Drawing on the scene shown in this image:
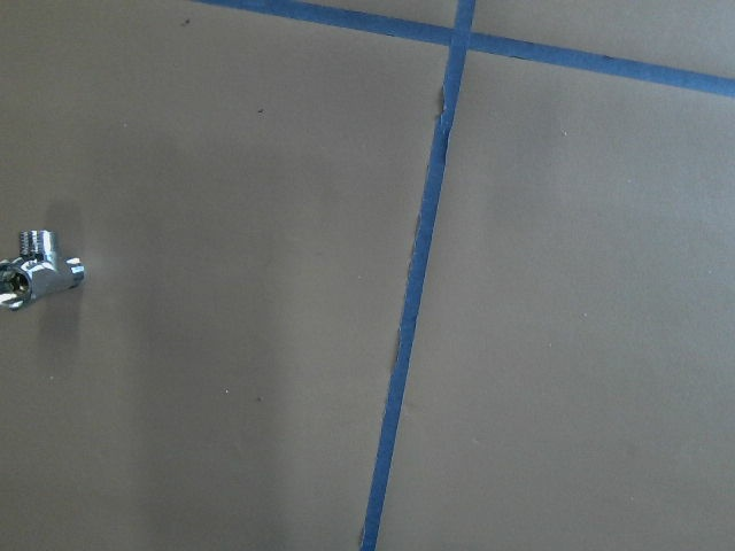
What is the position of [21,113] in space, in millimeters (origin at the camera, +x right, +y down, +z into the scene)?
(-207, -96, 314)

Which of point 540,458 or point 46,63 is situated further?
point 540,458

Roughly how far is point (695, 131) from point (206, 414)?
35.1 centimetres

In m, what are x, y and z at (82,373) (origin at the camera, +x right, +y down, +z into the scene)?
(-0.181, 0.063, 0.335)

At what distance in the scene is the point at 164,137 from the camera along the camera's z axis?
318 mm

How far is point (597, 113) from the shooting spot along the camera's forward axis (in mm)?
320

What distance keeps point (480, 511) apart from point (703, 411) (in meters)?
0.159

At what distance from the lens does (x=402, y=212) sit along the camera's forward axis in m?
0.326

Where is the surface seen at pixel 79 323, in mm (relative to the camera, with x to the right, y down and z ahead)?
(-180, 31, 331)

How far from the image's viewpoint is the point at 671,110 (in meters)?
0.320

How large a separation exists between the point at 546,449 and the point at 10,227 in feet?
1.194

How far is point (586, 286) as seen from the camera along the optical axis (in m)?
0.334

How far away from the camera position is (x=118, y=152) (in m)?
0.318

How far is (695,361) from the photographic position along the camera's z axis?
34.1cm

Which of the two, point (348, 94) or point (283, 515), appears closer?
point (348, 94)

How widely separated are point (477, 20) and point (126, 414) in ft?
1.067

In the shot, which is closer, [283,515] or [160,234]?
[160,234]

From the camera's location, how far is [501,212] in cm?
32.7

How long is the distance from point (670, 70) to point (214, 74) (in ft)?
0.892

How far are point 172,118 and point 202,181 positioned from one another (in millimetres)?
41

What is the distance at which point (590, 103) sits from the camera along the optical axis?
319 mm
